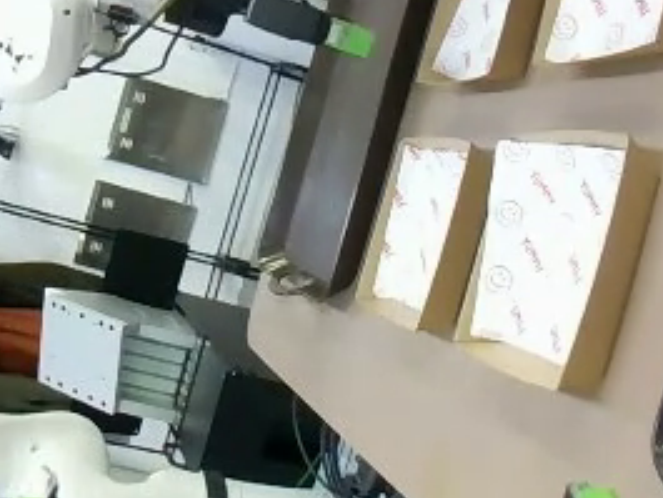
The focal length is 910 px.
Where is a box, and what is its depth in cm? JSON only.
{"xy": [594, 311], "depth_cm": 47.5}
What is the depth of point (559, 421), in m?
0.507
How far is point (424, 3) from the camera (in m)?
0.846
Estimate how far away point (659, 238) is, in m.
0.461
